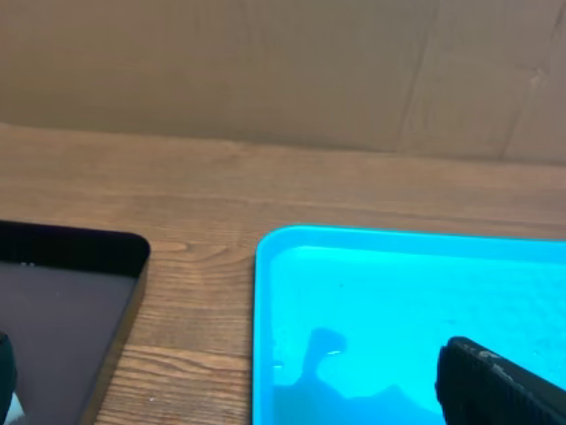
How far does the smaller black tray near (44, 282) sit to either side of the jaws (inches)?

Left 5.7 in

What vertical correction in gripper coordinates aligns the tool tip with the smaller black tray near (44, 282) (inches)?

Down 5.5 in

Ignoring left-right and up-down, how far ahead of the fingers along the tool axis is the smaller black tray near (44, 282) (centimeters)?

21.5 cm

